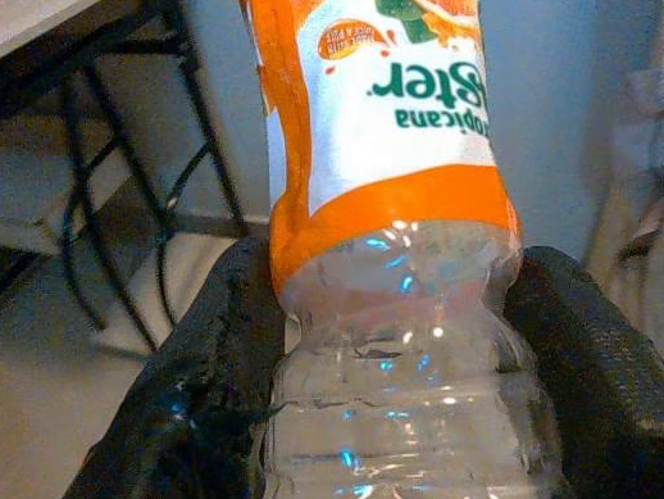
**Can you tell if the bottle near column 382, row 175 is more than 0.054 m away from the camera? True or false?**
True

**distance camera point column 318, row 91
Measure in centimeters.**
8.0 cm

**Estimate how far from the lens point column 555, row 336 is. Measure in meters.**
0.072 m

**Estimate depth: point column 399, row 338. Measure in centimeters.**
6.9 cm

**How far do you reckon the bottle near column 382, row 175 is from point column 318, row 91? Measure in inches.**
0.7 in

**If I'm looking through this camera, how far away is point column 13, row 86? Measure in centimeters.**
58.2 cm

